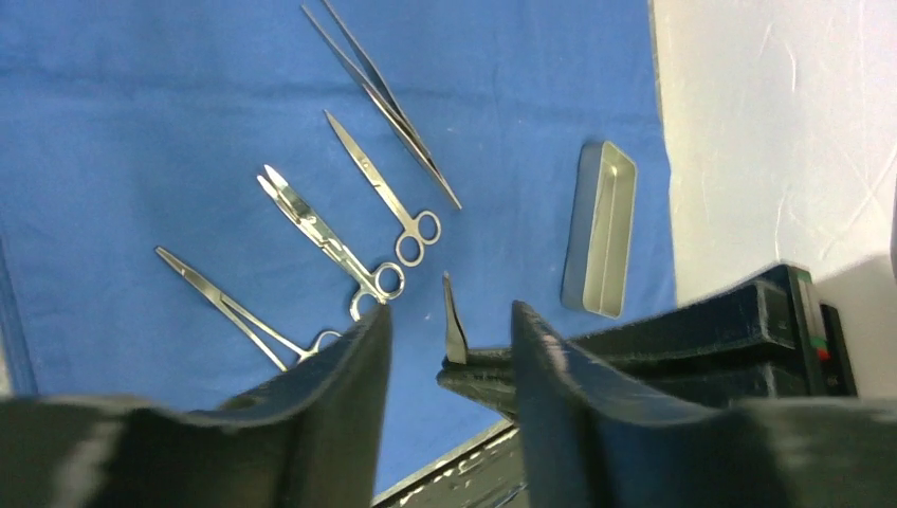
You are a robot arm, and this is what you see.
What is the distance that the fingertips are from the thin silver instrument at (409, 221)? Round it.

9 inches

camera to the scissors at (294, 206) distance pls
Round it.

12 inches

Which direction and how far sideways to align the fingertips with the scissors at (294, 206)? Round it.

4 inches to the left

